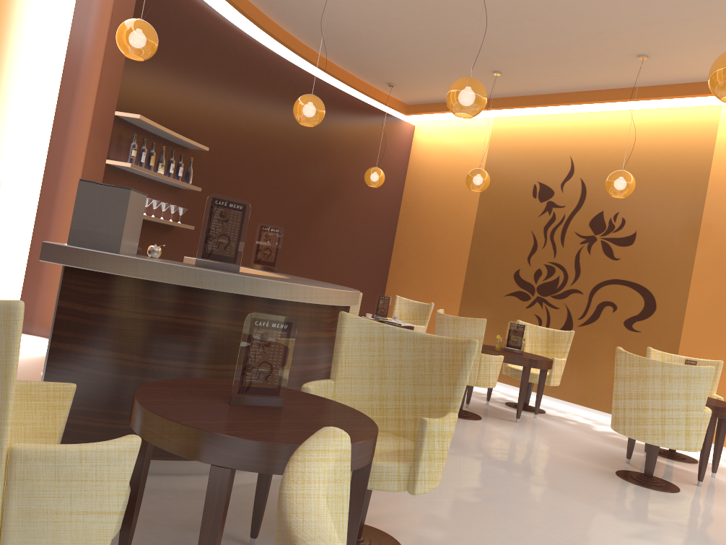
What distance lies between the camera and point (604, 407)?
7.81m

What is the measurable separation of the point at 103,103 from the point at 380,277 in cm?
555

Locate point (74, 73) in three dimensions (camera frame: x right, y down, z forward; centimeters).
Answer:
(-298, -205, 661)

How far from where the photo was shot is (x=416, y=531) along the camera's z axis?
3207mm

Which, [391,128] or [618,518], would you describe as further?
[391,128]

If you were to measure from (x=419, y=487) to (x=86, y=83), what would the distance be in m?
5.75

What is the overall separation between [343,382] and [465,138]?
7.30m

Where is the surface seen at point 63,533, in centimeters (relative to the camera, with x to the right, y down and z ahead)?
(-74, 64, 158)

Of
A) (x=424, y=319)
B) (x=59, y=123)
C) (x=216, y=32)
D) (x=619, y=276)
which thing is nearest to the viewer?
(x=59, y=123)

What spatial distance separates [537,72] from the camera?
771 centimetres

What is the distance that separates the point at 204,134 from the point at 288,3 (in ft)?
5.60

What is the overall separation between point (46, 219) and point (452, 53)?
4881mm

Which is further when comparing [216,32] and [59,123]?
[216,32]

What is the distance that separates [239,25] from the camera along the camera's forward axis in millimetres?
7612

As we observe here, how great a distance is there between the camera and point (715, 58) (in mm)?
6424

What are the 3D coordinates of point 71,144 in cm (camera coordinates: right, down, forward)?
(-300, -132, 660)

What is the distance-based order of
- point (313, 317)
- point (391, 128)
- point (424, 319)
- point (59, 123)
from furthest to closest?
point (391, 128) → point (424, 319) → point (59, 123) → point (313, 317)

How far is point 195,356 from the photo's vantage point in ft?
11.0

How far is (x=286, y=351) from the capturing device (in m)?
2.37

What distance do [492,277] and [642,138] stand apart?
267cm

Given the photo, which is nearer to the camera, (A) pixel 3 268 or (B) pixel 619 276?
(A) pixel 3 268

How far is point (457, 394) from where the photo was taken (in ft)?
9.61

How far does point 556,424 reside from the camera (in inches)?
272
